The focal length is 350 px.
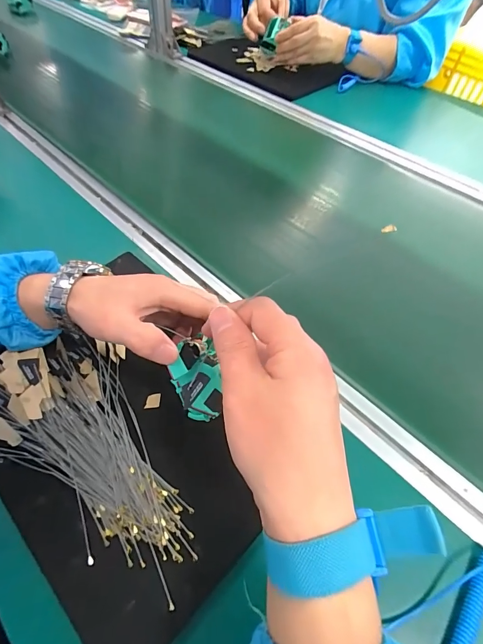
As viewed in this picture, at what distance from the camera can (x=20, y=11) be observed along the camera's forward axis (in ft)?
3.495

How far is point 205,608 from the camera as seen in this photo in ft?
0.818

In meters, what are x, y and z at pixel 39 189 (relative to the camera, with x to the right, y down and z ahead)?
(-0.323, -0.207, 0.521)

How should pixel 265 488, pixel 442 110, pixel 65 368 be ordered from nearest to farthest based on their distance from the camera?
pixel 265 488, pixel 65 368, pixel 442 110

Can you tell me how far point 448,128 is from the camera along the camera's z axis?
751mm

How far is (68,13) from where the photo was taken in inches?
42.99

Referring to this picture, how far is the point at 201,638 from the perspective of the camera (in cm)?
23.8

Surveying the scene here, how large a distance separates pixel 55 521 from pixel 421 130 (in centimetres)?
92.2

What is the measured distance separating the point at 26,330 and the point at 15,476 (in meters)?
0.124

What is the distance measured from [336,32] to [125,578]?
3.143ft

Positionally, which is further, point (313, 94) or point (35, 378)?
point (313, 94)

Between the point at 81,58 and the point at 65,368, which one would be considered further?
the point at 81,58

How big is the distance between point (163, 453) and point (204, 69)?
2.978ft

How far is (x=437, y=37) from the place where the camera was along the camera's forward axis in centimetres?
78.9

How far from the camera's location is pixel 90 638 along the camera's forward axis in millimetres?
226

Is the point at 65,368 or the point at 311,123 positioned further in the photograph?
the point at 311,123

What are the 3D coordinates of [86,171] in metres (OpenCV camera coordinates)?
(-0.263, -0.248, 0.558)

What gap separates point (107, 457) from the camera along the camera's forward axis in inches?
11.13

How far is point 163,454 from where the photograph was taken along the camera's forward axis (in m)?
0.313

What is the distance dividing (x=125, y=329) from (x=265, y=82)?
0.793 metres

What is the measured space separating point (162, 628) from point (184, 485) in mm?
95

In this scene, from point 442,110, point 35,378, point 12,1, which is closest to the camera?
point 35,378

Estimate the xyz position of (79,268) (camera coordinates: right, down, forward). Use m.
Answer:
(-0.143, -0.045, 0.288)
